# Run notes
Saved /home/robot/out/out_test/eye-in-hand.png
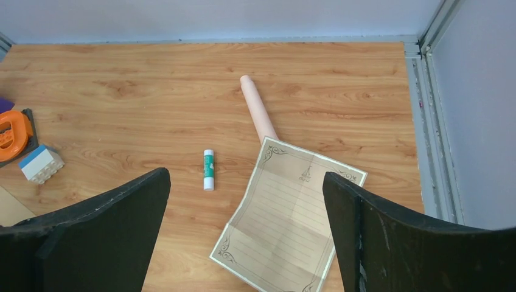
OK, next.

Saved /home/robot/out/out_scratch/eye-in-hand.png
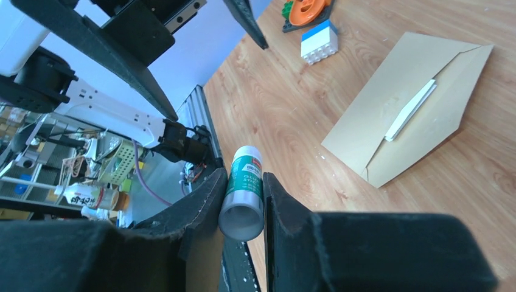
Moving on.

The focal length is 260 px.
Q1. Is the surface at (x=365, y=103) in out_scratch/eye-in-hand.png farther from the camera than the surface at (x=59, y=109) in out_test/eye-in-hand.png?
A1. No

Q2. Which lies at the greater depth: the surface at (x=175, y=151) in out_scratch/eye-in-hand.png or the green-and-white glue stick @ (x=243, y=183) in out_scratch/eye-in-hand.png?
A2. The surface at (x=175, y=151) in out_scratch/eye-in-hand.png

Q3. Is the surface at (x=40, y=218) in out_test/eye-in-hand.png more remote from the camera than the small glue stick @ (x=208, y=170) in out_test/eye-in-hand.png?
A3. No

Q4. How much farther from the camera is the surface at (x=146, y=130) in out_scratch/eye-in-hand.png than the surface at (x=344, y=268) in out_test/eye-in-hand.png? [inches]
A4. 17.5 inches

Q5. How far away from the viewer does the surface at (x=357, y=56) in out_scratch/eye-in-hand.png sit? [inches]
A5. 18.0 inches

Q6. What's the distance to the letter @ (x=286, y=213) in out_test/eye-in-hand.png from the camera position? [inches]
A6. 18.7 inches

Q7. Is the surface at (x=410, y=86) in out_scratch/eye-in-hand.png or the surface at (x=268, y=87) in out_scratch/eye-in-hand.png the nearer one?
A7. The surface at (x=410, y=86) in out_scratch/eye-in-hand.png

